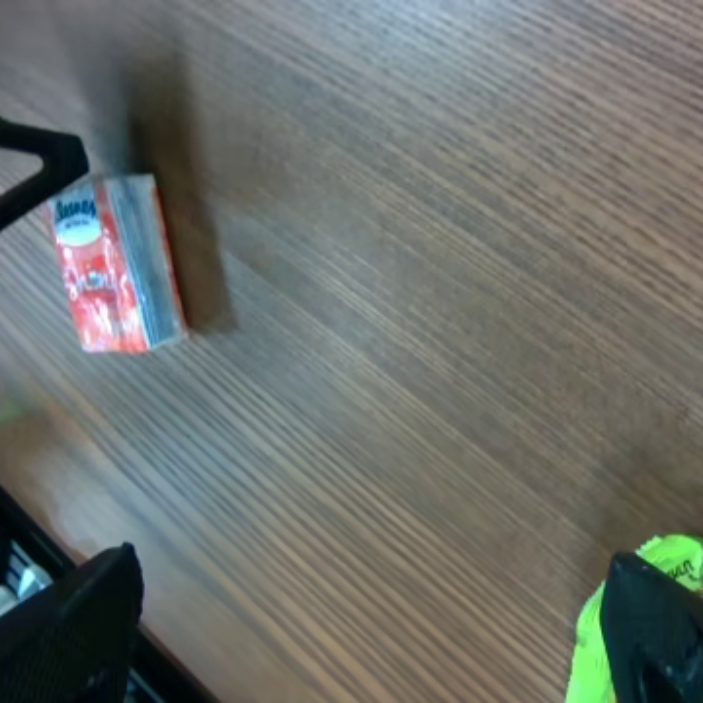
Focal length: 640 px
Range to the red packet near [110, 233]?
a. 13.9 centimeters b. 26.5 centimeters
b
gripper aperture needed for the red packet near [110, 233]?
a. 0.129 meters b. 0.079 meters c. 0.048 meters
c
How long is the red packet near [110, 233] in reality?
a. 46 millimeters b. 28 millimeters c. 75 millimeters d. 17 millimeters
c
